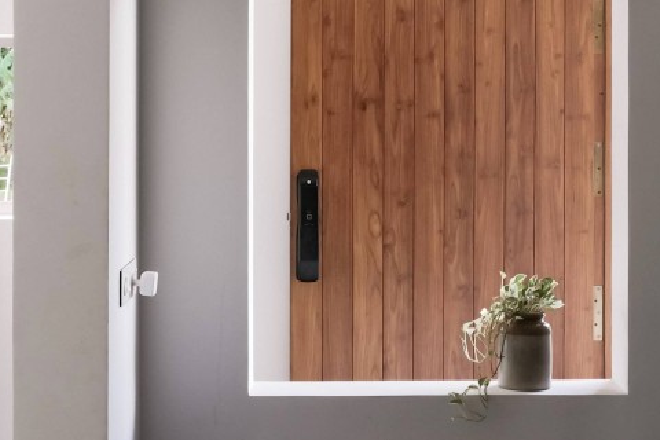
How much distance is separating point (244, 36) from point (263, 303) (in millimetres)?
1155

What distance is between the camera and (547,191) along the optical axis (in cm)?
411

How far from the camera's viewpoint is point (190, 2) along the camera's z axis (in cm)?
361

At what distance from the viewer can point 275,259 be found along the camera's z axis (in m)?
4.39

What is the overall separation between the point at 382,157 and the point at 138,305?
3.15 ft

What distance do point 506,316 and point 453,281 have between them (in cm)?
50

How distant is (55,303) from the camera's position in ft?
10.4

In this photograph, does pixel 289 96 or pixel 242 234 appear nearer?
pixel 242 234

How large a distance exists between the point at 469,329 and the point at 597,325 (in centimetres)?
48

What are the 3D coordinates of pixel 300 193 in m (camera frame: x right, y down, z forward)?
(-0.09, -0.09, 4.14)

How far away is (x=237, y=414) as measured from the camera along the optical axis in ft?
12.1

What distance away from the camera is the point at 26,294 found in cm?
317

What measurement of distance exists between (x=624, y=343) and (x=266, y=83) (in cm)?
154

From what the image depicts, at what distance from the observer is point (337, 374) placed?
165 inches

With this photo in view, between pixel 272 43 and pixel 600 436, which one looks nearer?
pixel 600 436

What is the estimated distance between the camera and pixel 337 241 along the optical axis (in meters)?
4.17

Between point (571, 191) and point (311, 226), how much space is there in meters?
0.85

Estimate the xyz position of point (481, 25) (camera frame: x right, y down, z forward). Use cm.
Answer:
(50, -63, 411)

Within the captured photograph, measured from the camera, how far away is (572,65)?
4.09 metres

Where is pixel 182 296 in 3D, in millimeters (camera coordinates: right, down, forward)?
(-418, 214, 3684)
